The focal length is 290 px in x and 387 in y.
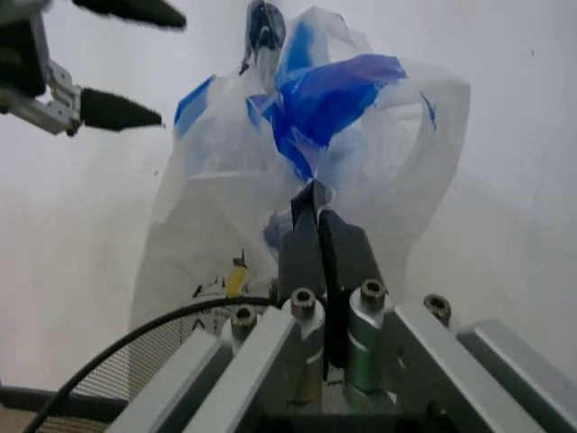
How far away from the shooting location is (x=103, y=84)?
0.51 metres

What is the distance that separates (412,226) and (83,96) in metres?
0.43

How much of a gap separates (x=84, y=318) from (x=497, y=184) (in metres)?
0.80

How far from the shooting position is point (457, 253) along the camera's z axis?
1.477 feet

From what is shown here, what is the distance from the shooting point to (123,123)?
26.0 cm

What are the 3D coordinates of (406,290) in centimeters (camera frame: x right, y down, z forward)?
(19.3, 8.6, 46.8)

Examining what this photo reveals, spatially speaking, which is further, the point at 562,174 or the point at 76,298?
the point at 76,298

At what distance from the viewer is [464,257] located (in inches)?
17.70

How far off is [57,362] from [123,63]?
0.55 m

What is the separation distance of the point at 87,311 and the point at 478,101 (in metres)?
0.78

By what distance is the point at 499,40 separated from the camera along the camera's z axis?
38.9 cm

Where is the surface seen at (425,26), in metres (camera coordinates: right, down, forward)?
(0.194, -0.199, 0.401)

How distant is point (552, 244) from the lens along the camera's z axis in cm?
42.4

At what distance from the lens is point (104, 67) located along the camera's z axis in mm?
503

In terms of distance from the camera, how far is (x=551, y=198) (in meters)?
0.41

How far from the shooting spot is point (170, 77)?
0.48 meters

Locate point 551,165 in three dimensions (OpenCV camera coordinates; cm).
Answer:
(37.2, -5.5, 40.5)

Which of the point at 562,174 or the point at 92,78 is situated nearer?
the point at 562,174

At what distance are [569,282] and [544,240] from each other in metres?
0.06

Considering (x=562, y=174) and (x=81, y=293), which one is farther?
(x=81, y=293)

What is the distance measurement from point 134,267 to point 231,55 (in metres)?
0.36
